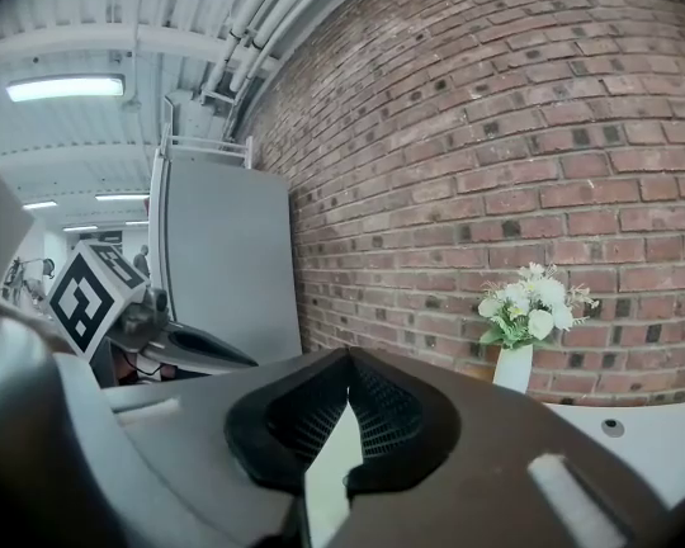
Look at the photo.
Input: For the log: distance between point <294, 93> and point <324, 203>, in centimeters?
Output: roughly 79.3 cm
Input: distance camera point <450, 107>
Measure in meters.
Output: roughly 0.342 m
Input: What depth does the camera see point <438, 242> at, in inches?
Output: roughly 17.6 in
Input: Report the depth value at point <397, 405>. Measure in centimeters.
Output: roughly 6.5 cm
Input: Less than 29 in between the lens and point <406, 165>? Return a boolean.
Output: true
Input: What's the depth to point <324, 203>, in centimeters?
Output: roughly 74.7 cm
